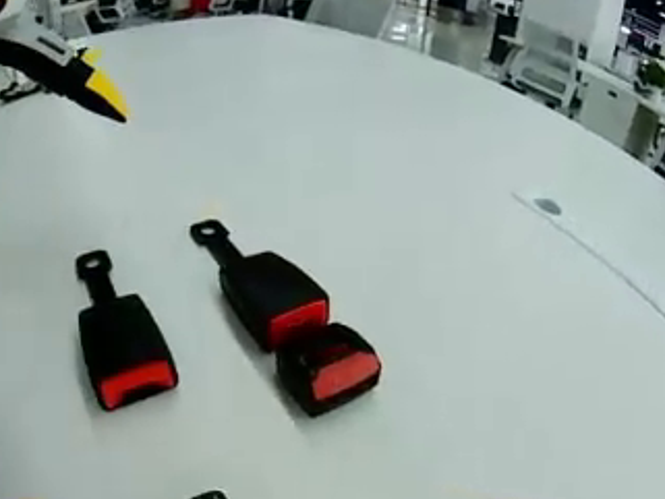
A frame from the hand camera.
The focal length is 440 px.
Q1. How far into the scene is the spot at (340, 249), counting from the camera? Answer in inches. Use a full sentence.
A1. The camera is separated from the spot at (340, 249) by 15.5 inches.

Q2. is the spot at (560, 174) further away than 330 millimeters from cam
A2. yes

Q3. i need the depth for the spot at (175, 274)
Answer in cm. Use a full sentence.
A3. The z-distance from the camera to the spot at (175, 274) is 33.0 centimeters.

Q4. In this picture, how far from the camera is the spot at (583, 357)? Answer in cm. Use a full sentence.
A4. The range from the camera to the spot at (583, 357) is 33.3 centimeters.

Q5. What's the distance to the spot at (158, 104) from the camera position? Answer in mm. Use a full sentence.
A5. From the lens, the spot at (158, 104) is about 673 millimeters away.

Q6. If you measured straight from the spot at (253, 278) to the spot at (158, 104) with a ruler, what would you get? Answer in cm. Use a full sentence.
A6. The distance of the spot at (253, 278) from the spot at (158, 104) is about 51.8 centimeters.

